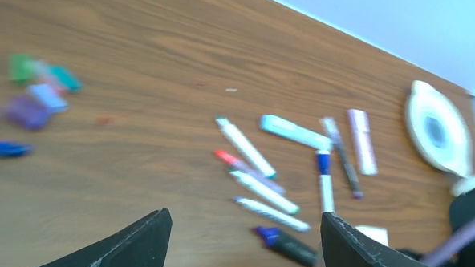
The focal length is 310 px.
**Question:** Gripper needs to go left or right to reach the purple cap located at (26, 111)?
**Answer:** It's left for the purple cap located at (26, 111).

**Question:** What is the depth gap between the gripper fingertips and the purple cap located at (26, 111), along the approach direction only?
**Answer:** 15.7 centimeters forward.

